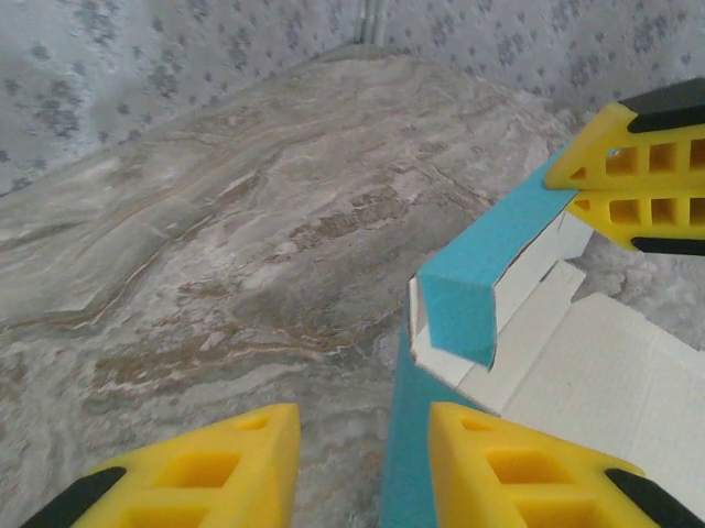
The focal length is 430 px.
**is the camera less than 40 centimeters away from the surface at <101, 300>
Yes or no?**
Yes.

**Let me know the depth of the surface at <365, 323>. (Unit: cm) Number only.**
28.3

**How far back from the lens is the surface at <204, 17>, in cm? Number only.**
45.6

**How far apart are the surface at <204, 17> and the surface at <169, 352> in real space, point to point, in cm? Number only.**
38.1

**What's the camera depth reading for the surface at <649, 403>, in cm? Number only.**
26.5

